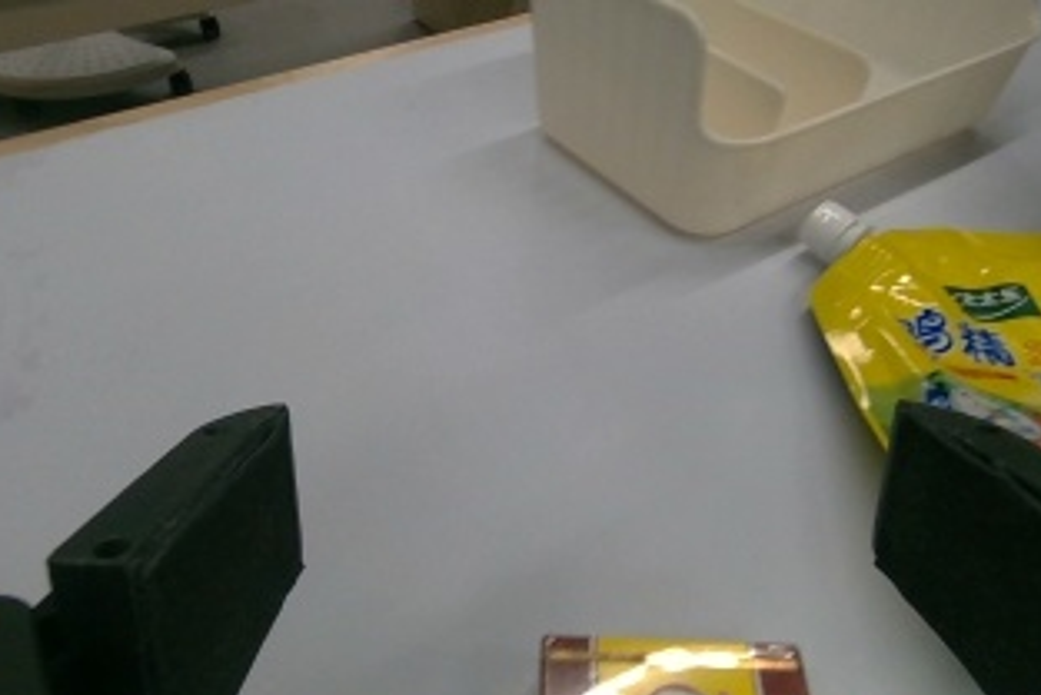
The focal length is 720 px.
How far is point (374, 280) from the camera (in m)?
0.287
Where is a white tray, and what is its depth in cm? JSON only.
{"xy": [726, 104], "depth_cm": 29.2}
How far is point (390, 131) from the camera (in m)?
0.370
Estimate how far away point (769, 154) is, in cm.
27.2
